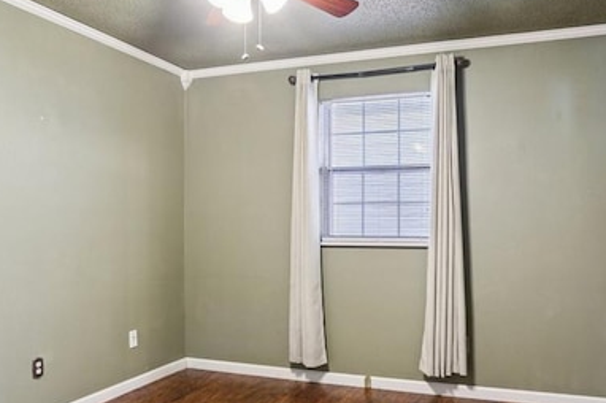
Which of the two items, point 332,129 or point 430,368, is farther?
point 332,129

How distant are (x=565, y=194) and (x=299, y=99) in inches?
79.8

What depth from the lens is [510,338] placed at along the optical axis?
337 centimetres

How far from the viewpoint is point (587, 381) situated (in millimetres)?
3184

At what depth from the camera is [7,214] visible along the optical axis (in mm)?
2960

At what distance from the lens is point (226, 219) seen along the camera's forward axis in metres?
4.29

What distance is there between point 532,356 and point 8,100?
11.8 feet

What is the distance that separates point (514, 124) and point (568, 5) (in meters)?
0.79

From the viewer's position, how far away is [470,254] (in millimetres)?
3506

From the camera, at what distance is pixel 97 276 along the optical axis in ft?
11.6

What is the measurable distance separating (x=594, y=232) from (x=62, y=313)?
3470mm

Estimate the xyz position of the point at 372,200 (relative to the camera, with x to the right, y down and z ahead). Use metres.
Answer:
(0.54, 0.00, 3.89)

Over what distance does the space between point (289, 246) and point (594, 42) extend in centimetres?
256

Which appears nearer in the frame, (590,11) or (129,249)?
(590,11)

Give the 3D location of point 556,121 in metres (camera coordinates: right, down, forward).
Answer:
(1.71, -0.53, 3.37)

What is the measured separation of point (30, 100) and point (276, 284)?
2.09 metres

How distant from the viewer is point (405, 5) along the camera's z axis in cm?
306

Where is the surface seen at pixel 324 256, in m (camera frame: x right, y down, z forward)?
(0.17, 0.43, 3.93)

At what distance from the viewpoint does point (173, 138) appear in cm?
433

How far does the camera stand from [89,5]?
317cm
